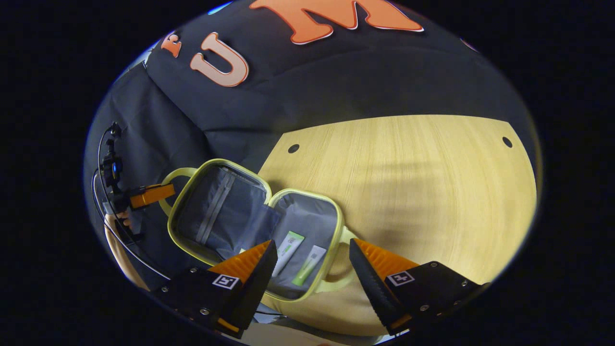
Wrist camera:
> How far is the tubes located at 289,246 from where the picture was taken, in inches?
about 13.2 in
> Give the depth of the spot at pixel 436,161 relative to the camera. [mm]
about 314 mm
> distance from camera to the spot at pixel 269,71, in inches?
about 15.3 in
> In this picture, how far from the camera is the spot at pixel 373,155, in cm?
about 43.5 cm
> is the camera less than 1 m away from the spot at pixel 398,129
yes
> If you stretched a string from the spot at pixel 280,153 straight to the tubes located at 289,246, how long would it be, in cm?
about 47.3 cm
